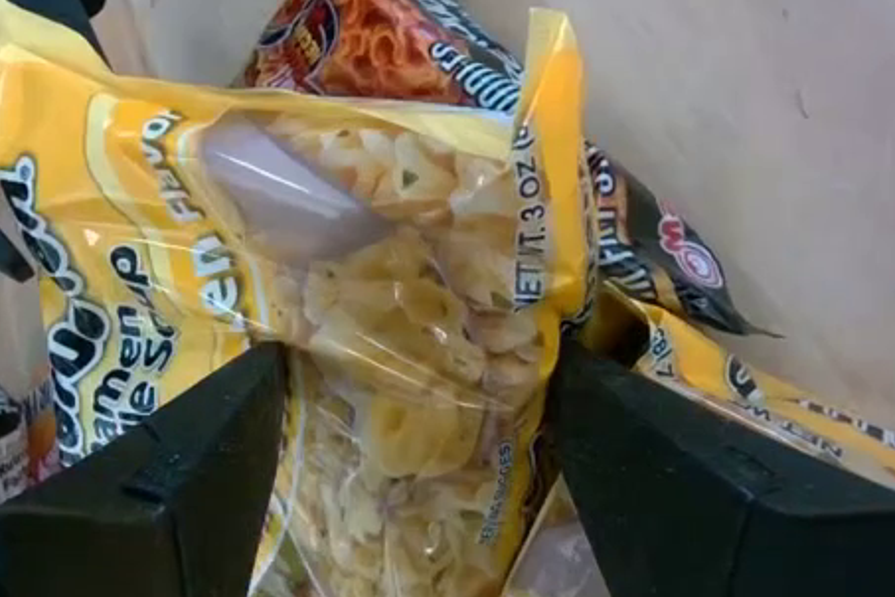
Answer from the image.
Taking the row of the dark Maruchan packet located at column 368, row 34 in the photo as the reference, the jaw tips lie below it.
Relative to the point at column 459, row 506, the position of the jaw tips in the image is higher.
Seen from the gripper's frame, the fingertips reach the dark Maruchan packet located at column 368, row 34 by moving 0.010 metres left, 0.054 metres up and 0.056 metres forward.
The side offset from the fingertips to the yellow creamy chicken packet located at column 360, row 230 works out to 0.011 metres left.
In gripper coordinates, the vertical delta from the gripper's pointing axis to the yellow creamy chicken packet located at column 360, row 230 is 0.027 metres up.
